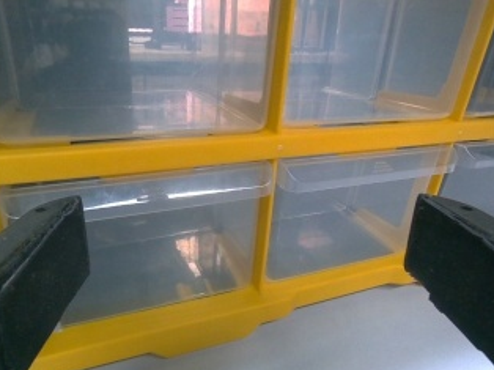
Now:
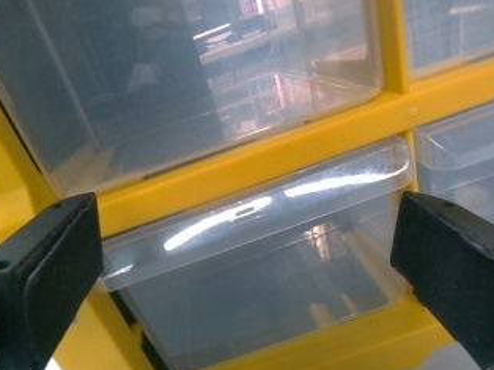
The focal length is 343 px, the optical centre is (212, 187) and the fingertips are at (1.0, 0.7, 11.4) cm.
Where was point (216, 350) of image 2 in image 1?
[91, 309]
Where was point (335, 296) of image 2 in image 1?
[199, 280]
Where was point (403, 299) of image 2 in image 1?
[247, 286]
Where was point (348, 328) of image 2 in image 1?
[201, 302]
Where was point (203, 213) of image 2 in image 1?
[116, 183]
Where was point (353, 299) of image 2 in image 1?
[211, 283]
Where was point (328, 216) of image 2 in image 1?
[209, 209]
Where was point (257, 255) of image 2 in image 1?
[141, 240]
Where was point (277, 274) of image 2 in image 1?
[154, 257]
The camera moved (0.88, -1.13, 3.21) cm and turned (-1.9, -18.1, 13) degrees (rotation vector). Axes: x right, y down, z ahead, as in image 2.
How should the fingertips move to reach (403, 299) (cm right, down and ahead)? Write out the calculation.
In image 1: (247, 286)
Lens distortion: small
Without the rotation = (247, 286) rotated by (1.9, 18.1, -13) degrees = (385, 259)
Disparity in y = 259 - 299 = -40 px
Pixels from centre = 259 - 187 = 72 px
Depth = (focal length × move down - pixels from centre × move ahead) / disparity = (343 × (-1.13) - 72 × 3.21) / (-40) = (-387.59 - 231.12) / (-40) = -618.71 / (-40) = 15.5 cm
Right of the camera = (x - centre x) × depth / focal length = (403 - 212) × 15.5 / 343 = 8.6 cm
Down from the camera = (y - centre y) × depth / focal length = (299 - 187) × 15.5 / 343 = 5.1 cm
Offset = (right, down, depth) - fingertips = (8.6, 5.1, 15.5) - (1.0, 0.7, 11.4) = (7.6, 4.4, 4.1) cm
Would closing now pinch that exact spot? no
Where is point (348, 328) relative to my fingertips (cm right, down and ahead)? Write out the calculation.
In image 1: (201, 302)
Lens distortion: small
Without the rotation = (201, 302) rotated by (1.9, 18.1, -13) degrees = (337, 282)
Disparity in y = 282 - 328 = -46 px
Pixels from centre = 282 - 187 = 95 px
Depth = (focal length × move down - pixels from centre × move ahead) / disparity = (343 × (-1.13) - 95 × 3.21) / (-46) = (-387.59 - 304.95) / (-46) = -692.54 / (-46) = 15.1 cm
Right of the camera = (x - centre x) × depth / focal length = (348 - 212) × 15.1 / 343 = 6.0 cm
Down from the camera = (y - centre y) × depth / focal length = (328 - 187) × 15.1 / 343 = 6.2 cm
Offset = (right, down, depth) - fingertips = (6.0, 6.2, 15.1) - (1.0, 0.7, 11.4) = (5.0, 5.5, 3.7) cm
Would closing now pinch that exact spot? no
